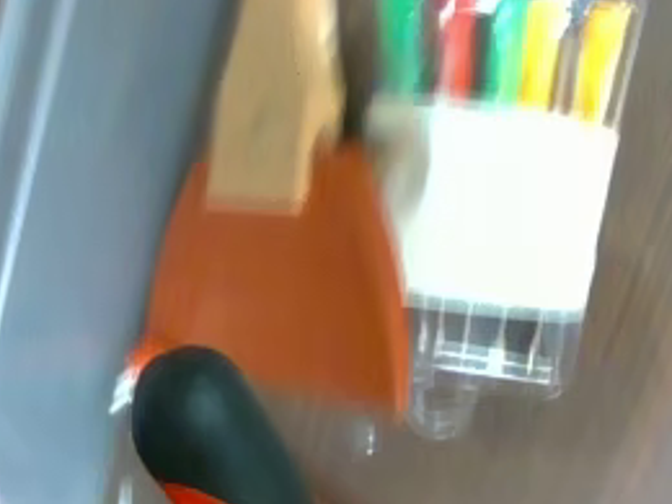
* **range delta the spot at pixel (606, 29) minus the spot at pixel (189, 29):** -4.1 cm
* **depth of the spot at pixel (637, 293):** 25.6 cm
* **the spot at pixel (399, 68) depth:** 23.8 cm
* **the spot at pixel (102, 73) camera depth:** 28.1 cm
